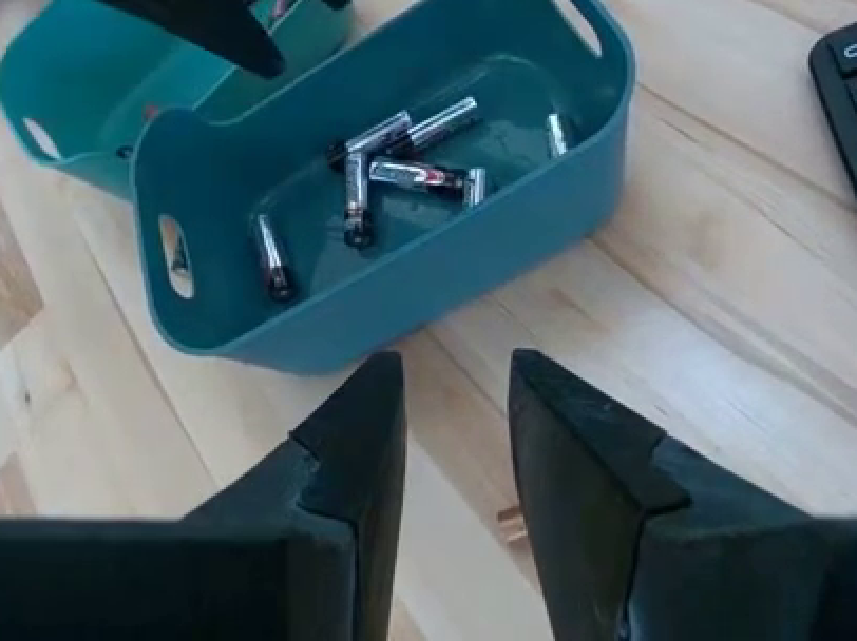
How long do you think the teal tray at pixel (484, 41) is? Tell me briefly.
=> close to 7.9 inches
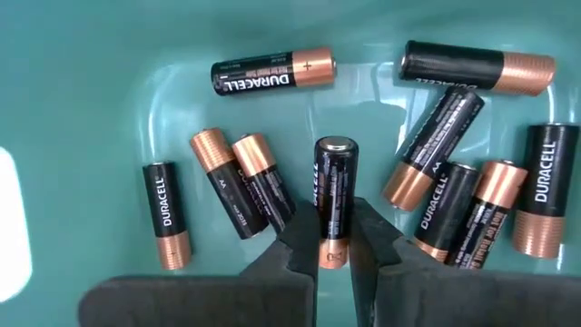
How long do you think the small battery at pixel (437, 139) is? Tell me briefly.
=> close to 1.9 inches
